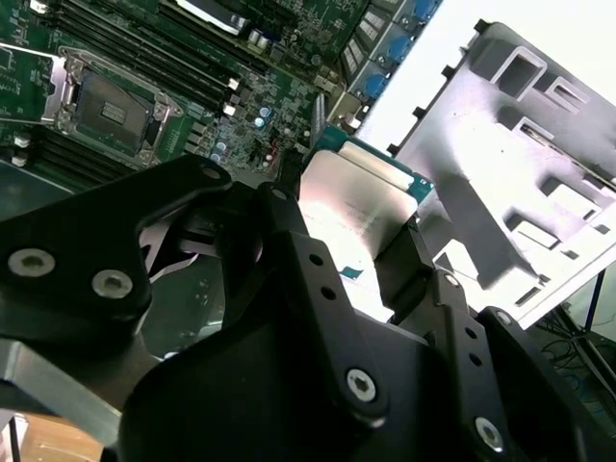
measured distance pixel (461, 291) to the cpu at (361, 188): 4.9 centimetres
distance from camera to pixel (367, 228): 14.5 centimetres
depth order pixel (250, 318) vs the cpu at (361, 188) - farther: The cpu at (361, 188)
